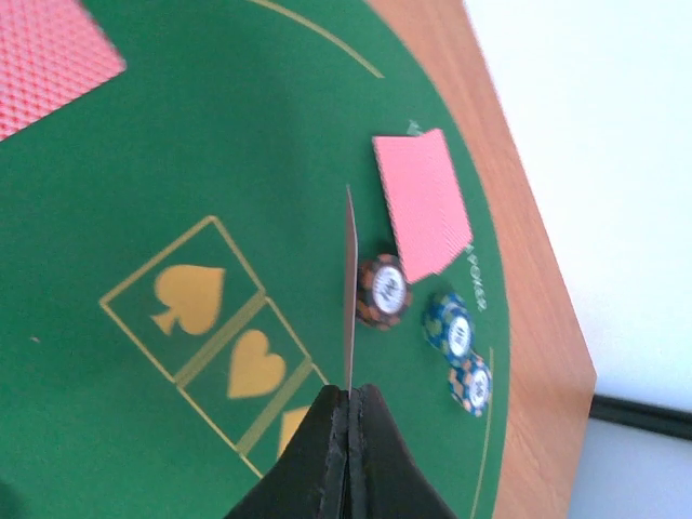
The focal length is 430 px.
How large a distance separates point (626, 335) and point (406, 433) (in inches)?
15.54

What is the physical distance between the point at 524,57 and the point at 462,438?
1.025 feet

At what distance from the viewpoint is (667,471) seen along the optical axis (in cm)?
54.4

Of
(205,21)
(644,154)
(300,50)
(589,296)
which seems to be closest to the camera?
(205,21)

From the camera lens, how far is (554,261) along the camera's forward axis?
19.05 inches

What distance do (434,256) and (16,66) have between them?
22.9 cm

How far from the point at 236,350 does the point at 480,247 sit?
0.774ft

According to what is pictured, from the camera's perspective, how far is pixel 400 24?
279mm

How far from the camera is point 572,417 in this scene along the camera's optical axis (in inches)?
20.73

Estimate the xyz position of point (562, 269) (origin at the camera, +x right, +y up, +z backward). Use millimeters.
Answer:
(255, -13, -497)

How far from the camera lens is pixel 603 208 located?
1.349ft

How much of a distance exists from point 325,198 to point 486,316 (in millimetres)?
200

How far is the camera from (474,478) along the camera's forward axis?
1.112ft

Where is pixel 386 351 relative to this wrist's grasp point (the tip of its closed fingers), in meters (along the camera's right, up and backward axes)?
(0.024, -0.023, -0.165)

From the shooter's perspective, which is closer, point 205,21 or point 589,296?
point 205,21

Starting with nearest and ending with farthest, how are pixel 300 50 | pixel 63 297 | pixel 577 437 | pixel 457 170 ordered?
pixel 63 297 → pixel 300 50 → pixel 457 170 → pixel 577 437

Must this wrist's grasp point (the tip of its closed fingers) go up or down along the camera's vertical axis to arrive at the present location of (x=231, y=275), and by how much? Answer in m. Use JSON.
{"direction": "up", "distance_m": 0.027}

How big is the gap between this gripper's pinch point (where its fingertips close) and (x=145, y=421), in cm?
10.2

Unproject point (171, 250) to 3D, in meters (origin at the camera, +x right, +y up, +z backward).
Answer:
(-0.069, 0.003, -0.166)

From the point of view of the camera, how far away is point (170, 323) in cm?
16.5

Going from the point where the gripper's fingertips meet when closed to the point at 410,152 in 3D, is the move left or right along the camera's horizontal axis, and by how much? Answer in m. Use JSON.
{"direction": "right", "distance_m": 0.040}

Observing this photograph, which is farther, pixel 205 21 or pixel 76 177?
pixel 205 21

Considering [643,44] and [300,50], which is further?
[643,44]

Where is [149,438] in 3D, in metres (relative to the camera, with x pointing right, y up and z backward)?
(-0.074, -0.068, -0.159)

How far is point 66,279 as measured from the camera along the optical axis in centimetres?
14.0

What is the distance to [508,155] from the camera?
400 mm

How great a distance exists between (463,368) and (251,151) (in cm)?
21.8
